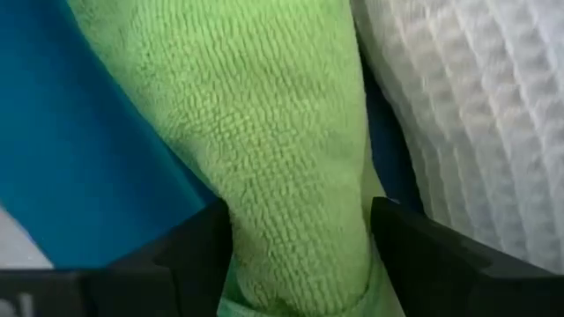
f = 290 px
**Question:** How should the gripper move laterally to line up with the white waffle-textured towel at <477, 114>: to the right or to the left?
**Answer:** Right

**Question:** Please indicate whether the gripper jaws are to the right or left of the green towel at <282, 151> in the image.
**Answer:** Right

